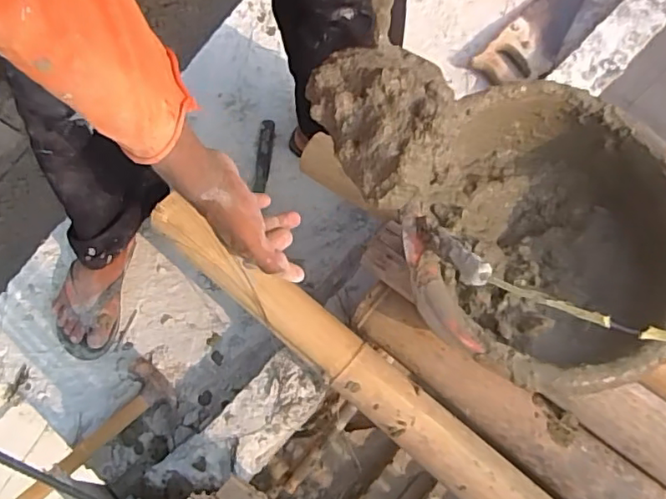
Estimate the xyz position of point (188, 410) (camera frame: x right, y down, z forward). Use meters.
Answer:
(-0.222, 0.248, 0.819)

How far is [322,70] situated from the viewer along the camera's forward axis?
432mm

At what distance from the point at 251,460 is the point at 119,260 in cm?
37.9

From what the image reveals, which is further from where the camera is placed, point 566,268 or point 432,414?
point 432,414

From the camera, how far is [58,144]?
1.988ft

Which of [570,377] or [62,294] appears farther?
[62,294]

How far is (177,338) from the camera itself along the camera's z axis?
2.855 feet

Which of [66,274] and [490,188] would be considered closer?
[490,188]

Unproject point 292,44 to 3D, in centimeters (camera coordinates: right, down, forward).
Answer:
(-6.0, -28.0, 79.5)

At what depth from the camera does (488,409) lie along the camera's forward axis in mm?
729

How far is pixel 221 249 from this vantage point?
763mm

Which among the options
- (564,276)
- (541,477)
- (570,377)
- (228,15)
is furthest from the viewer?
(228,15)

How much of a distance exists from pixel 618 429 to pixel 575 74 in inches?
26.24

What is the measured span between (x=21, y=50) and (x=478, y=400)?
637 mm

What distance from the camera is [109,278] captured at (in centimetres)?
85.0

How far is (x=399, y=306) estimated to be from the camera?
2.544ft

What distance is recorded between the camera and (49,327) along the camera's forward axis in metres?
0.849

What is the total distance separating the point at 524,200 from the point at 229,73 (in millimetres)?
652

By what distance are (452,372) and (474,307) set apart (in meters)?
0.190

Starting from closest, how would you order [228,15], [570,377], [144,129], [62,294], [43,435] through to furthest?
[144,129], [570,377], [62,294], [43,435], [228,15]

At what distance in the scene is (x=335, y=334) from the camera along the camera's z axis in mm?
737

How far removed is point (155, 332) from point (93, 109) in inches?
22.55

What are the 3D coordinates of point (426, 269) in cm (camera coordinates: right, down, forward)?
(8.2, 2.0, 53.3)
